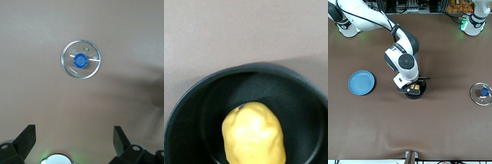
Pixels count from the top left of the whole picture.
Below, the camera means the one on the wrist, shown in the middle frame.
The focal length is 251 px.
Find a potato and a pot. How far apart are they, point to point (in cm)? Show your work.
Potato: at (253, 140), depth: about 25.0 cm
Pot: at (186, 142), depth: about 27.3 cm
Offset in the image plane: about 7.5 cm
Depth offset = 27.3 - 25.0 = 2.3 cm
Total distance = sqrt(offset in the image plane^2 + depth offset^2) = sqrt(7.5^2 + 2.3^2) = 7.8 cm
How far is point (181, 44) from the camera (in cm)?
29.6
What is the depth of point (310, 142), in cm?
30.5
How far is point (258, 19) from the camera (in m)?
0.285
